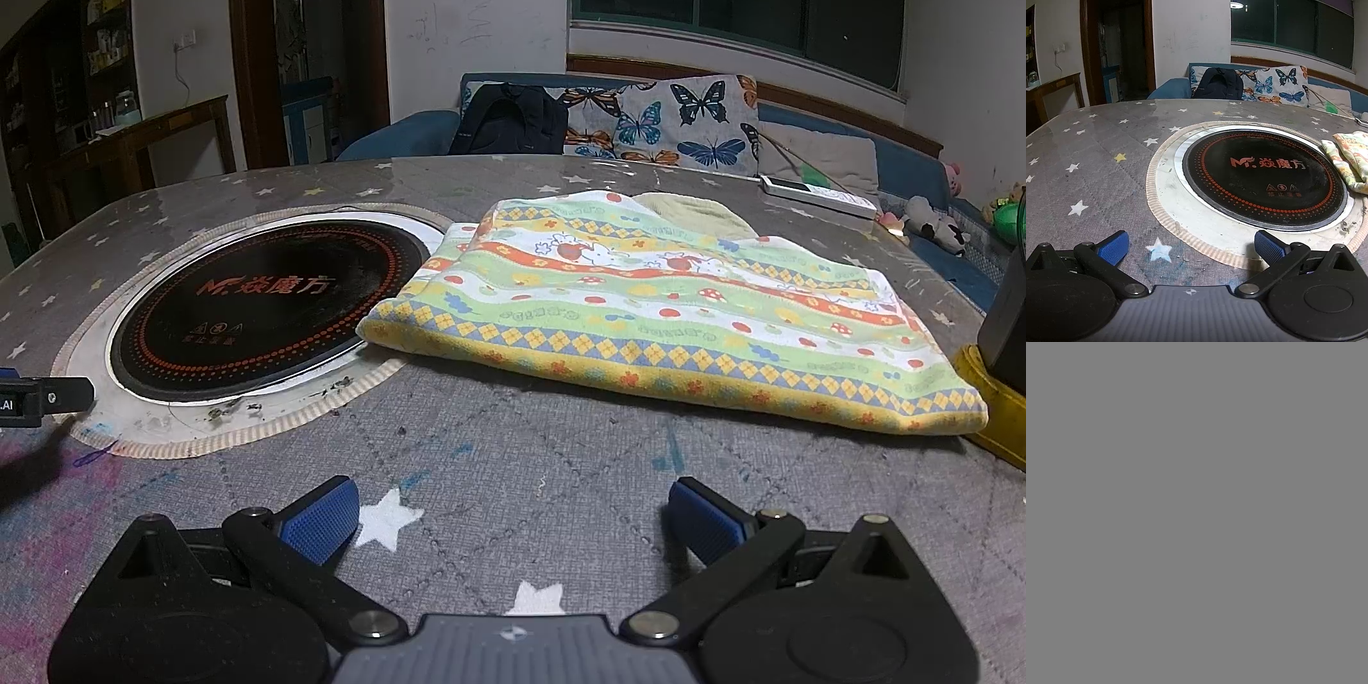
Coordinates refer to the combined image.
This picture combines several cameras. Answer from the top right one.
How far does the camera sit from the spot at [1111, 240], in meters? 0.110m.
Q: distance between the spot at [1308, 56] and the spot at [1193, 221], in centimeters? 281.3cm.
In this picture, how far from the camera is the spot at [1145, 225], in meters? 0.167m.
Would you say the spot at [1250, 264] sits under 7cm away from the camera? No.
